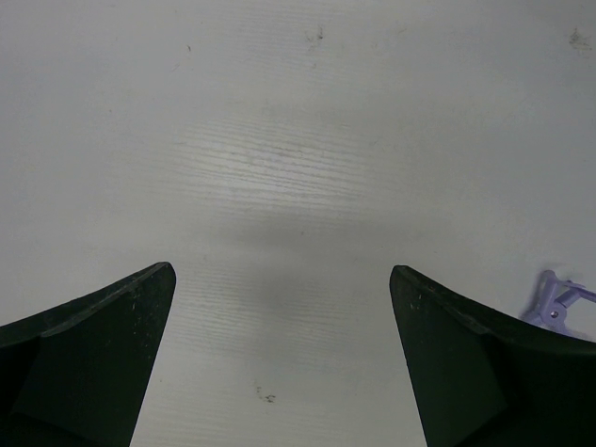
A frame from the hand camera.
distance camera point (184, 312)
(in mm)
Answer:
276 millimeters
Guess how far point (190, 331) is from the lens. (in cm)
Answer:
27.7 centimeters
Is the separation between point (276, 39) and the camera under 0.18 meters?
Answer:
no
